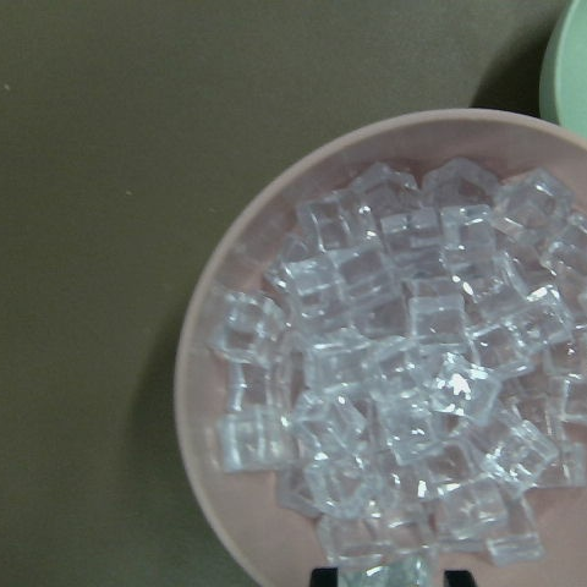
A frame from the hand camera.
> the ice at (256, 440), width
Roughly 0.027 meters.
